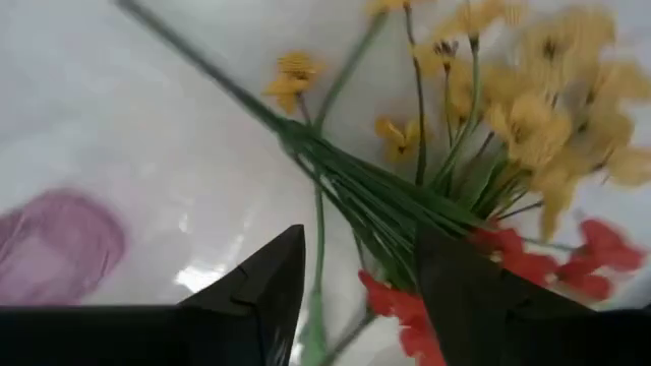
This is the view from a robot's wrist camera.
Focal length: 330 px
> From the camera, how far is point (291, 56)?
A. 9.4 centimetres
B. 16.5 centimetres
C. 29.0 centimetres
B
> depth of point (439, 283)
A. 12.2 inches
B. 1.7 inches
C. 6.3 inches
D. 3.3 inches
D
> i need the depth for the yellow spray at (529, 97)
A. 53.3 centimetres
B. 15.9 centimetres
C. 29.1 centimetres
B
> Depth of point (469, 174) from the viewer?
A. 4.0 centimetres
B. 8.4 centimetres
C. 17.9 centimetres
C
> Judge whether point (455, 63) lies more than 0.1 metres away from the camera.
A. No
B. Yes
B
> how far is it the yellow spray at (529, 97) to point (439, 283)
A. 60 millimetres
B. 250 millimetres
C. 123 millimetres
C
